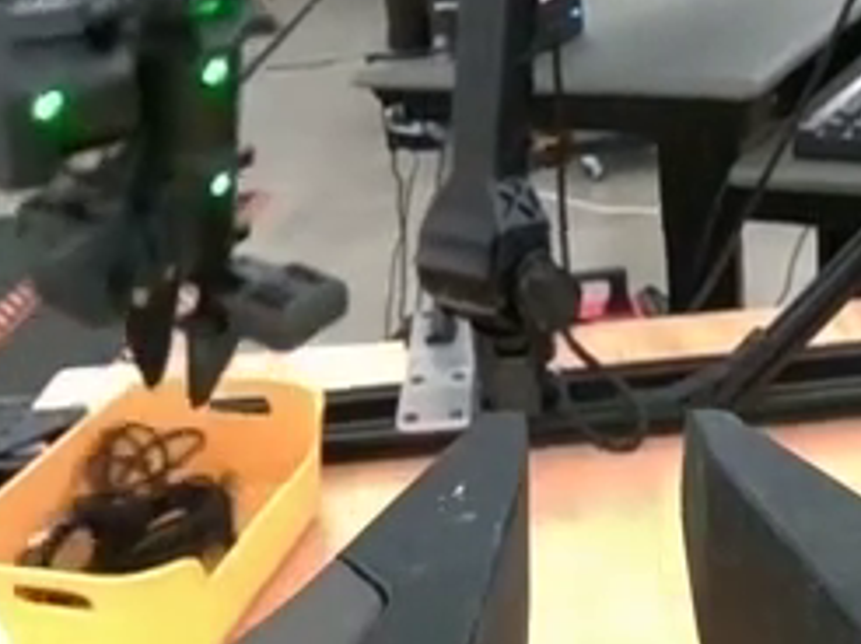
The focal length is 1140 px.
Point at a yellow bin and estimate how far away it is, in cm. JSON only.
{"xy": [96, 624], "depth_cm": 56.0}
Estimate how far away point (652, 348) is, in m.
0.849
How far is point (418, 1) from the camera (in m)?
1.111
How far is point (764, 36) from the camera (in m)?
1.154
